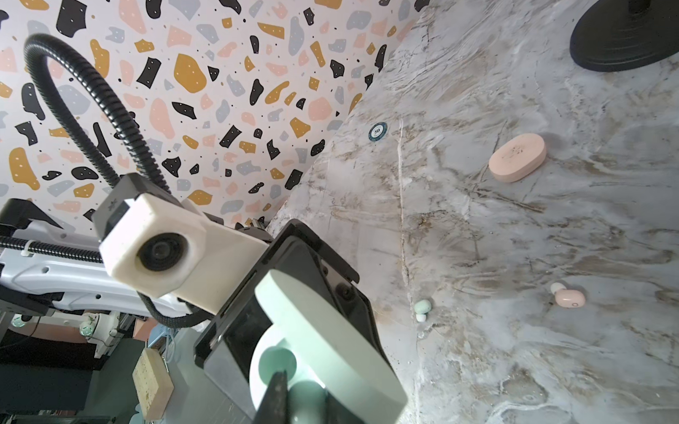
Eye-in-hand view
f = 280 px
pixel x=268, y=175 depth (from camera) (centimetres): 71.8
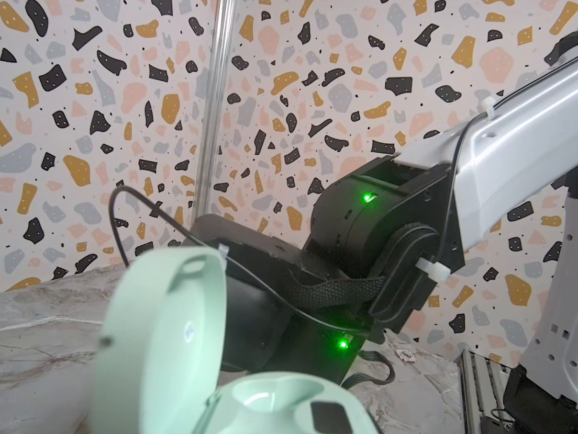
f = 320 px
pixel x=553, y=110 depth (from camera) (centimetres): 19.6
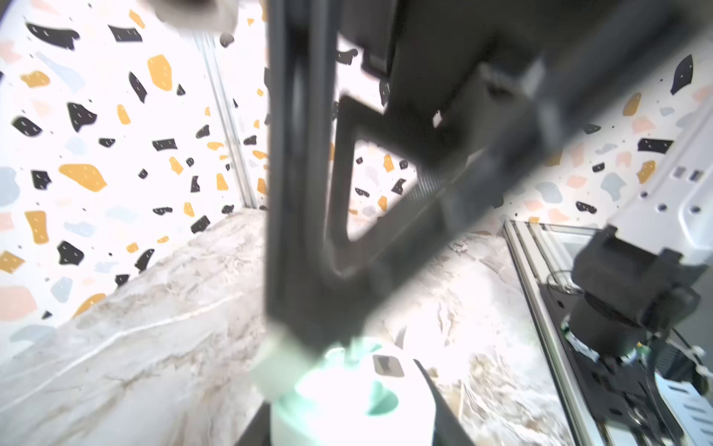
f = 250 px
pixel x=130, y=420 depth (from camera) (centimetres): 28.0
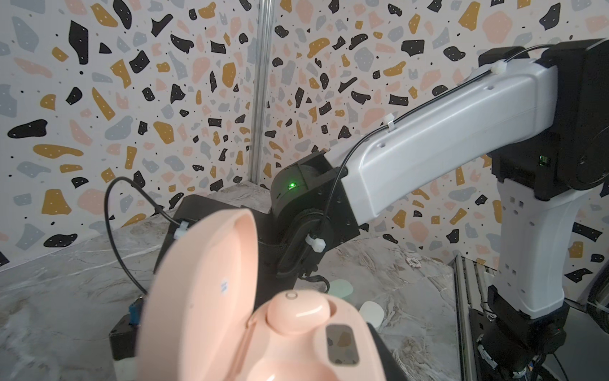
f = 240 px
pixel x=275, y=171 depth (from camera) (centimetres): 92.8
